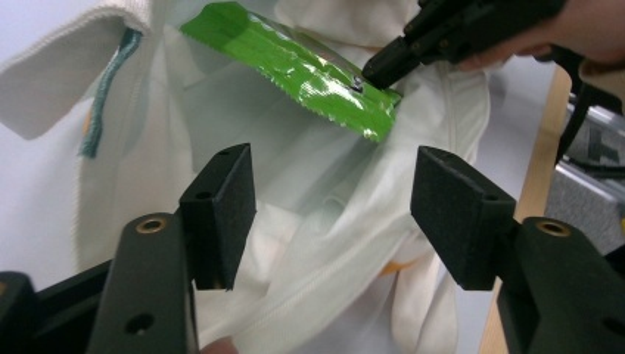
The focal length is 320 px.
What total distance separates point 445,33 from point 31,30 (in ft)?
1.026

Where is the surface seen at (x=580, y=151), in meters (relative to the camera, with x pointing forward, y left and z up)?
(1.098, -0.926, 0.090)

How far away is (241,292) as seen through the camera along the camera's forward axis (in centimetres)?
15.3

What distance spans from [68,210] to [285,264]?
0.448ft

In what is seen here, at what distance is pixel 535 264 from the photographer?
0.207 feet

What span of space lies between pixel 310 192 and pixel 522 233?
0.155 metres

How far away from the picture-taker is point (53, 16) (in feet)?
0.858

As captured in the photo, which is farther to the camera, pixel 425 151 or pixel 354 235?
pixel 354 235

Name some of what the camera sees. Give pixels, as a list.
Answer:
- packet (295, 67)

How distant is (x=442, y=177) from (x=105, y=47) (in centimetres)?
11.2

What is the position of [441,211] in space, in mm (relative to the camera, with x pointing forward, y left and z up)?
(93, -38, -10)

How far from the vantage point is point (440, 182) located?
9.5cm

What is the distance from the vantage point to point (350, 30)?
293mm

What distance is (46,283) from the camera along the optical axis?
0.166 m

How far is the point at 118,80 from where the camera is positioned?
0.318ft

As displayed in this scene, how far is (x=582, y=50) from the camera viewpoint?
0.687 ft

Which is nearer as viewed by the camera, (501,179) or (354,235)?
(354,235)
